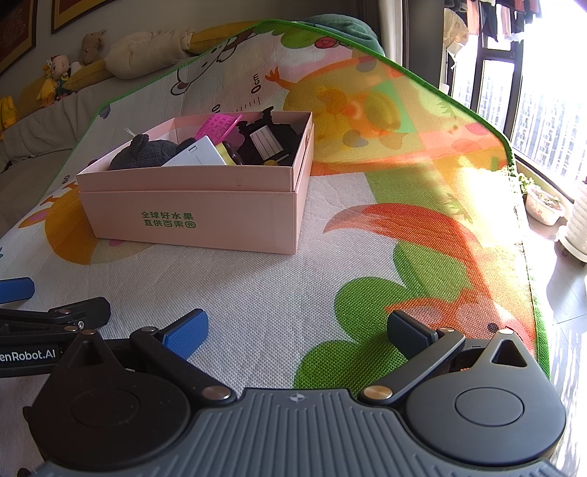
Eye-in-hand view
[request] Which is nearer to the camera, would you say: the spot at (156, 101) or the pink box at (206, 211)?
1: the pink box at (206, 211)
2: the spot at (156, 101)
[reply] 1
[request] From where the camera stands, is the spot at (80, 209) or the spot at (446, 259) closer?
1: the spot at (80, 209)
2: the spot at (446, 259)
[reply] 2
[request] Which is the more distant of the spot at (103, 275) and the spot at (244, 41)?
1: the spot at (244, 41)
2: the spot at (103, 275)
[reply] 1
